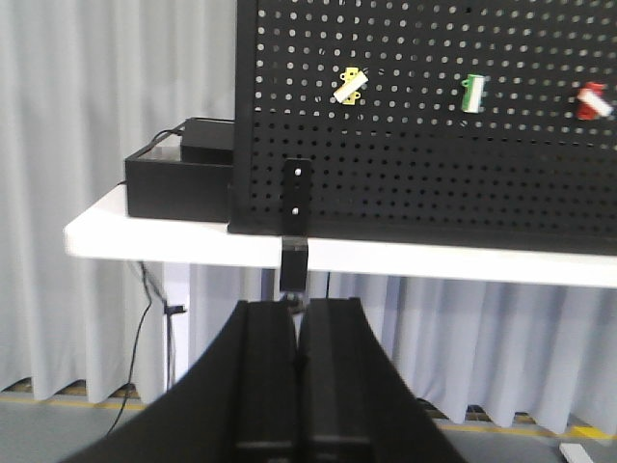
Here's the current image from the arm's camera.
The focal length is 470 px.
Which is nearer in depth, the surface at 180,394 or the black box at 178,178? surface at 180,394
Who's farther from the camera here, the surface at 111,420 or the surface at 179,236? surface at 111,420
How far into the scene is the clamp bracket at 296,217, counting from the camera, in millimeters? Digits only. 541
Camera-to-surface at 599,194 range, in millimeters? Digits only. 542
In this picture, how far from the camera is the surface at 129,173, in millimeters? Digits only. 559
What's the camera's distance to the surface at 36,339, in millimeters? Digits only. 1365
At what distance from the camera does the surface at 129,256 appear, in millimeters? Digits only. 531
